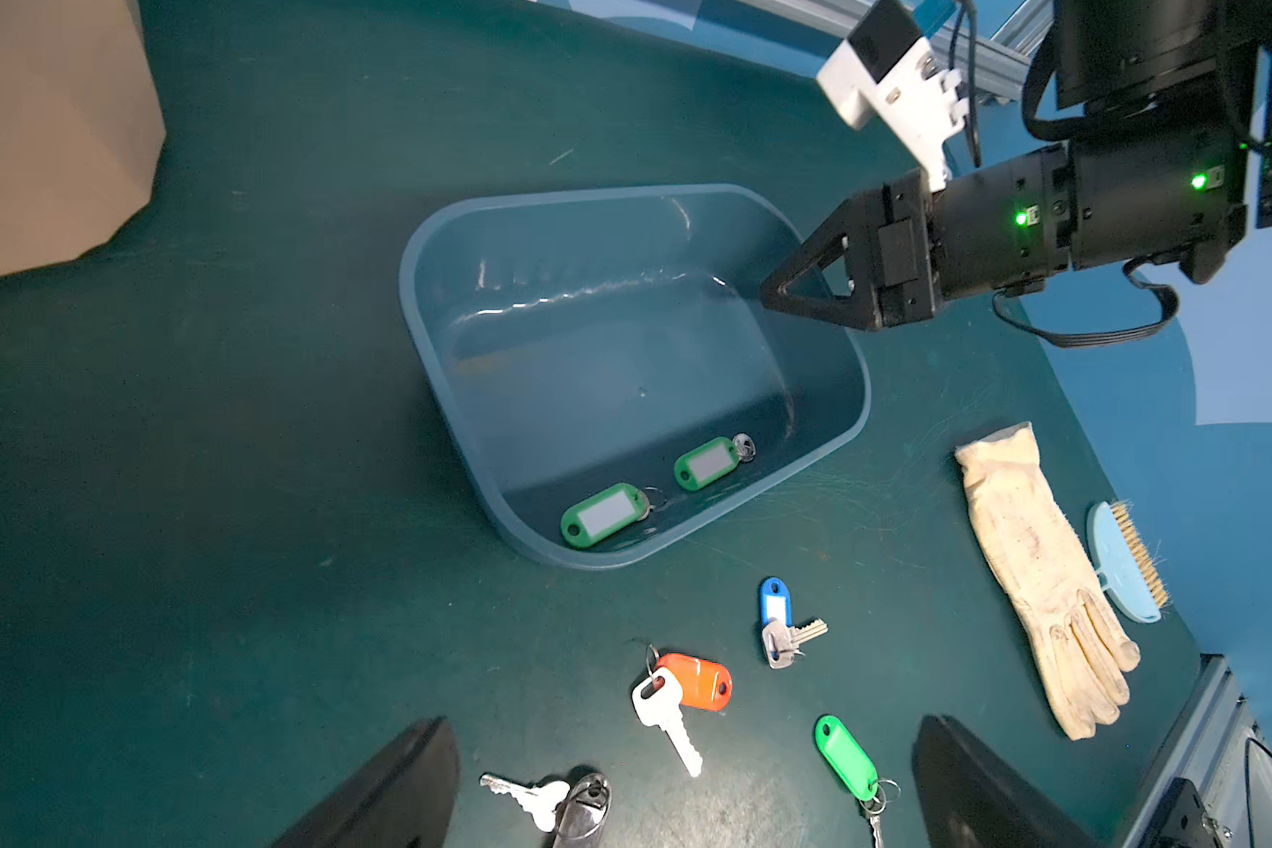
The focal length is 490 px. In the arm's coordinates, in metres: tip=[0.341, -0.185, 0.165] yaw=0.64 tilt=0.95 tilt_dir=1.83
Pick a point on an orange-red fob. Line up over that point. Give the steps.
Orange-red fob: pixel (706, 683)
Spot straight below the gripper: (532, 672)
Error right in the image ≈ 0.089 m
Error up in the image ≈ -0.006 m
Image right, in the arm's axes = (cos(yaw), sin(yaw)) = (cos(0.64), sin(0.64)) = (0.802, 0.597)
Image up, in the arm's axes = (-sin(yaw), cos(yaw)) = (-0.597, 0.802)
Move = error right · image right + error up · image up = 0.089 · (0.802, 0.597) + (-0.006) · (-0.597, 0.802) = (0.075, 0.048) m
Goal = tip + move = (0.341, -0.185) + (0.075, 0.048) = (0.416, -0.137) m
Length of the move = √(0.075² + 0.048²) = 0.089 m
Already lined up (within 0.02 m)? 0.089 ≥ 0.02, so no
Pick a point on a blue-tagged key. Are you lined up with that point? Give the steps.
Blue-tagged key: pixel (774, 590)
Spot straight below the gripper: (532, 672)
Error right in the image ≈ 0.141 m
Error up in the image ≈ 0.040 m
Image right, in the arm's axes = (cos(yaw), sin(yaw)) = (cos(0.64), sin(0.64)) = (0.802, 0.597)
Image up, in the arm's axes = (-sin(yaw), cos(yaw)) = (-0.597, 0.802)
Move = error right · image right + error up · image up = 0.141 · (0.802, 0.597) + 0.040 · (-0.597, 0.802) = (0.089, 0.116) m
Goal = tip + move = (0.341, -0.185) + (0.089, 0.116) = (0.430, -0.069) m
Length of the move = √(0.089² + 0.116²) = 0.146 m
Lined up (within 0.02 m)? 0.146 ≥ 0.02, so no
